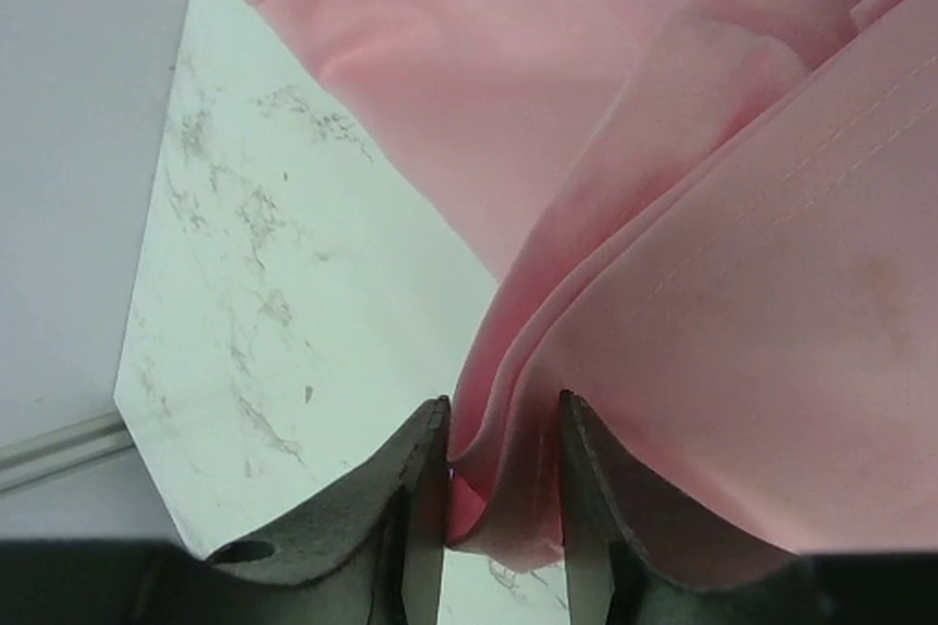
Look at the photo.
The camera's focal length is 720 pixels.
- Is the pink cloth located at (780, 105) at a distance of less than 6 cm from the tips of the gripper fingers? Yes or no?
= No
